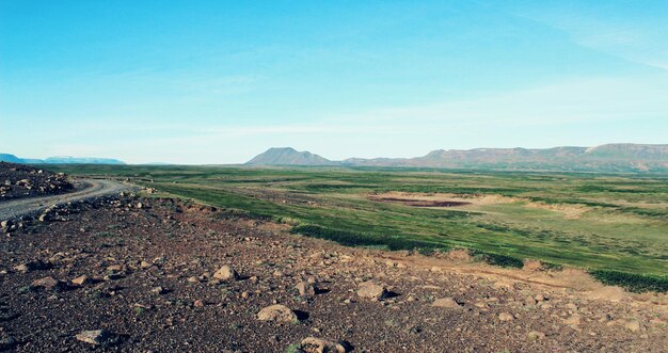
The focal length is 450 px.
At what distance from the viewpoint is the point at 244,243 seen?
107 ft

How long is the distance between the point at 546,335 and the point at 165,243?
2342 centimetres

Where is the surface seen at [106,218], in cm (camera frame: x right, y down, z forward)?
(-1909, 349, 3734)

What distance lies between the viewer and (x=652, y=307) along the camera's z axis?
2123 centimetres

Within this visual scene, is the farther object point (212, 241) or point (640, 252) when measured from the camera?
point (640, 252)

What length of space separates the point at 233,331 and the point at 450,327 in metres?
8.25

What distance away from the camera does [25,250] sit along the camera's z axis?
81.5 feet

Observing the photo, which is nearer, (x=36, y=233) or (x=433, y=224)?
(x=36, y=233)

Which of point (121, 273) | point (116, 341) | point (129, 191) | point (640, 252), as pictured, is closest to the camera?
point (116, 341)

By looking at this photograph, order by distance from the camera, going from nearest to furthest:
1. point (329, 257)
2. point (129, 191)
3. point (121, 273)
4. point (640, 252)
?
point (121, 273) < point (329, 257) < point (640, 252) < point (129, 191)

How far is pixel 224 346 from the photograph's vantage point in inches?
565

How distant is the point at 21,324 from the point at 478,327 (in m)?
16.1

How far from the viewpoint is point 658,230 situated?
59.0 metres

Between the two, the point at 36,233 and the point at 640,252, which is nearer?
the point at 36,233

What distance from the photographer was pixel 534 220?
71.3 meters

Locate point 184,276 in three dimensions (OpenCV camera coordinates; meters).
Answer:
(-7.31, 4.89, 21.73)

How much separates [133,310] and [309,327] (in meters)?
6.52

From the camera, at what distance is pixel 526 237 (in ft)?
173

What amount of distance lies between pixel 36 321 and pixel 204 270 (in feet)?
29.9

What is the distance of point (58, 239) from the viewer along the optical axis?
28.3 meters

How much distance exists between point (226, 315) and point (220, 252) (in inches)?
476

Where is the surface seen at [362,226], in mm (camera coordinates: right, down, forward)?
(3000, 5320, 47281)

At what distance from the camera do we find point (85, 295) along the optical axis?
17.6 meters
